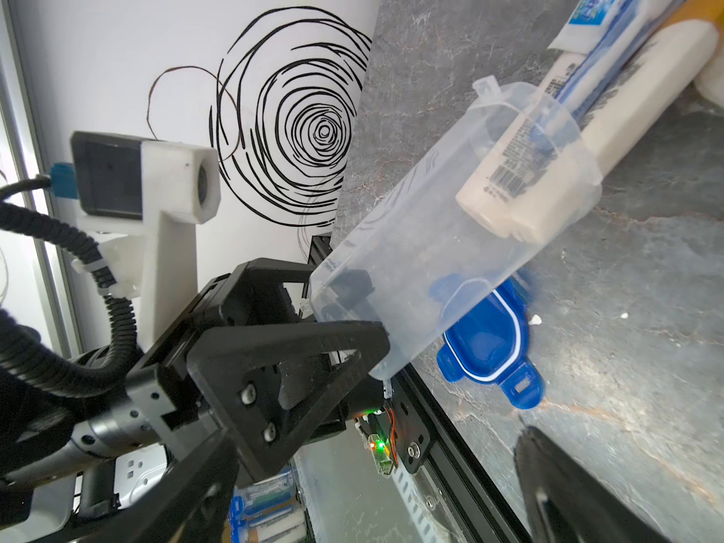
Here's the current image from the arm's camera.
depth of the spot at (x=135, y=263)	15 cm
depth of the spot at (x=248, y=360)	12 cm
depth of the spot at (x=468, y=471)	28 cm
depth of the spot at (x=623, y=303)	17 cm
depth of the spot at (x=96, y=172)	12 cm
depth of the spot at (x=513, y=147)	13 cm
